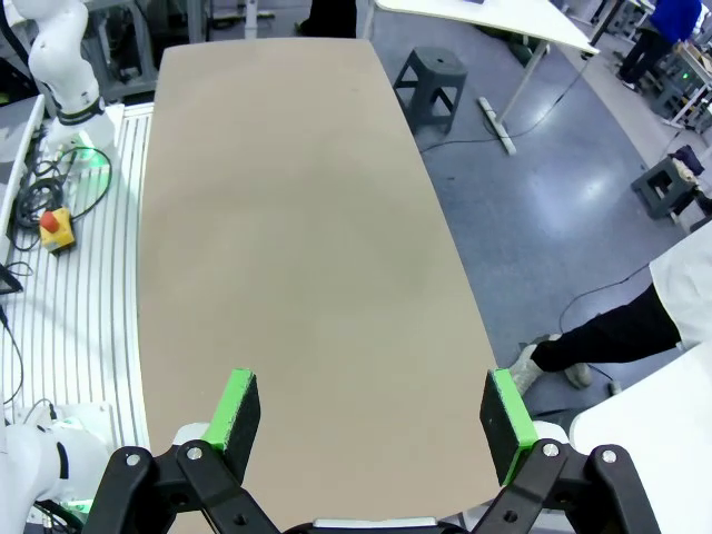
Input: Is the spot at pixel <595, 241> more in the foreground than the spot at pixel <619, 55>?
Output: Yes.
Input: Am I right that the spot at pixel <97, 299> is closer to the camera than the spot at pixel <545, 104>, or not?
Output: Yes.
Input: Need to know the nearer one: the spot at pixel <151, 65> or the spot at pixel <661, 485>.
Output: The spot at pixel <661, 485>.
Input: Tell me the distance from the camera to the spot at pixel <383, 438>.
Output: 60 centimetres.
Input: Checking: how far is the spot at pixel <545, 104> from the spot at pixel <383, 438>?
Output: 297 centimetres.
Input: If you measured straight from the spot at pixel <661, 485> to the spot at pixel <97, 299> with a ruler, what would you get?
Output: 131 centimetres.
Input: Please determine how far apart the spot at pixel <151, 65> and the spot at pixel <619, 55> are.
Output: 520 centimetres.
